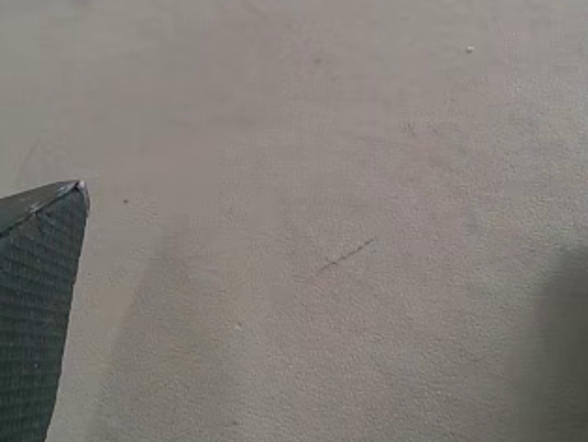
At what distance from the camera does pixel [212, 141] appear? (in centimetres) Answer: The depth is 13.5 cm.
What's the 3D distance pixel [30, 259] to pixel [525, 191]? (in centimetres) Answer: Roughly 7.3 cm in a straight line.
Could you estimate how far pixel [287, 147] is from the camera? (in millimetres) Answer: Around 130 mm.
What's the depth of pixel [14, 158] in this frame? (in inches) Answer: About 5.6 in from the camera.
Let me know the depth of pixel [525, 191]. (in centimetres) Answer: 11.5 cm.
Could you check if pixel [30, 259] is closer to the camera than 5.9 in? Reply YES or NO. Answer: YES
